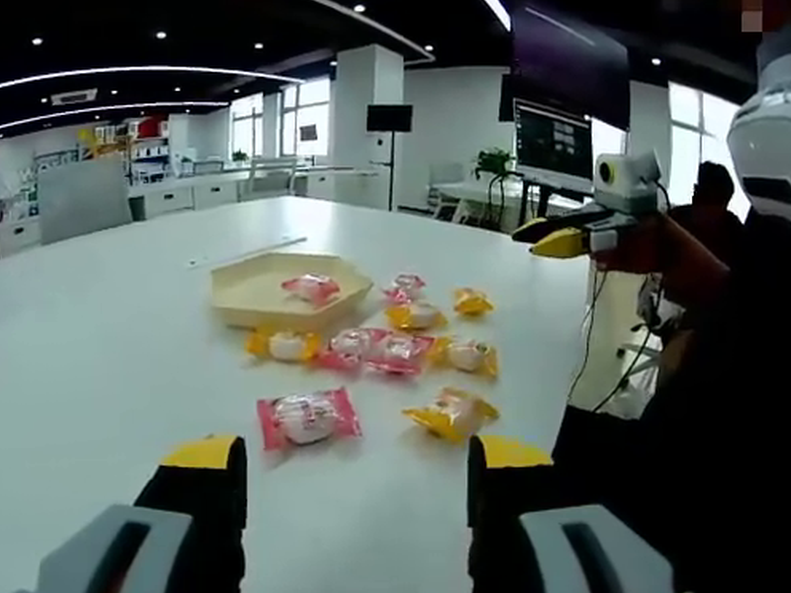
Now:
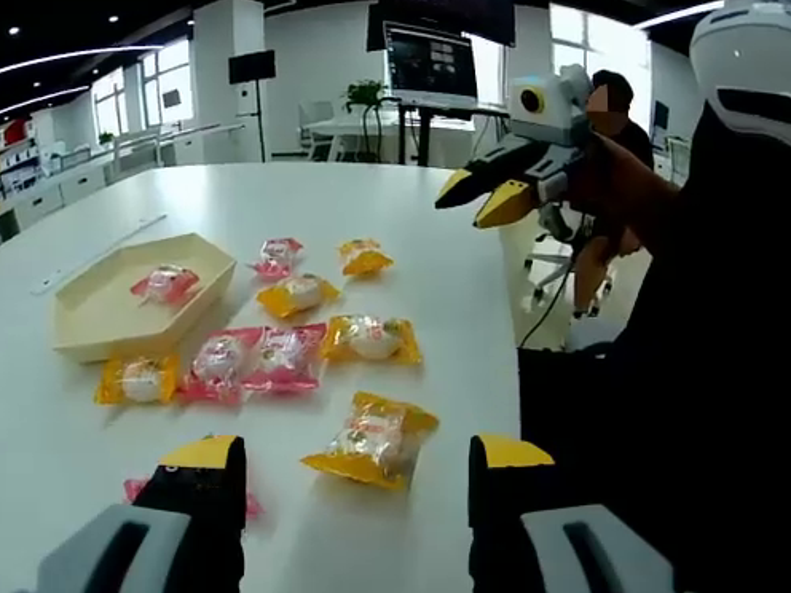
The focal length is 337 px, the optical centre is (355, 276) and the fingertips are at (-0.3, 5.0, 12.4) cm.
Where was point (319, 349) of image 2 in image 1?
[427, 353]
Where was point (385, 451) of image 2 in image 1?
[457, 417]
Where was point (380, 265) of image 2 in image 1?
[483, 309]
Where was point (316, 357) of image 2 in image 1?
[424, 356]
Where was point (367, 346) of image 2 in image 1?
[461, 359]
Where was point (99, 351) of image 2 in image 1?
[252, 318]
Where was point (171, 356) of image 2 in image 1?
[314, 333]
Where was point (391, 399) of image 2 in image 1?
[469, 393]
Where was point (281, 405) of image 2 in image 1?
[388, 383]
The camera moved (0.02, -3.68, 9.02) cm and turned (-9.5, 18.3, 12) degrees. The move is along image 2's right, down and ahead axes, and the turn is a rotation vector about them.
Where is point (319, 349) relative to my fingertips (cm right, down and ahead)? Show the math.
In image 1: (427, 353)
Lens distortion: small
Without the rotation = (427, 353) rotated by (9.5, -18.3, -12) degrees = (326, 290)
Shift in y = 290 - 349 = -59 px
Pixels from centre = 290 - 276 = 14 px
Depth = (focal length × move down - pixels from centre × move ahead) / shift = (337 × (-3.68) - 14 × 9.02) / (-59) = (-1240.16 - 126.28) / (-59) = -1366.44 / (-59) = 23.2 cm
Right of the camera ≈ -2.5 cm
Down from the camera ≈ 5.2 cm
Offset = (right, down, depth) - fingertips = (-2.5, 5.2, 23.2) - (-0.3, 5.0, 12.4) = (-2.2, 0.2, 10.8) cm
Between the fingers? no
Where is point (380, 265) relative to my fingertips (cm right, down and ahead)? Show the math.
In image 1: (483, 309)
Lens distortion: small
Without the rotation = (483, 309) rotated by (9.5, -18.3, -12) degrees = (368, 238)
Shift in y = 238 - 265 = -27 px
Pixels from centre = 238 - 276 = -38 px
Depth = (focal length × move down - pixels from centre × move ahead) / shift = (337 × (-3.68) - (-38) × 9.02) / (-27) = (-1240.16 - (-342.76)) / (-27) = -897.4 / (-27) = 33.2 cm
Right of the camera = (x - centre x) × depth / focal length = (380 - 355) × 33.2 / 337 = 2.5 cm
Down from the camera = (y - centre y) × depth / focal length = (265 - 276) × 33.2 / 337 = -1.1 cm
Offset = (right, down, depth) - fingertips = (2.5, -1.1, 33.2) - (-0.3, 5.0, 12.4) = (2.8, -6.1, 20.8) cm
Between the fingers? no
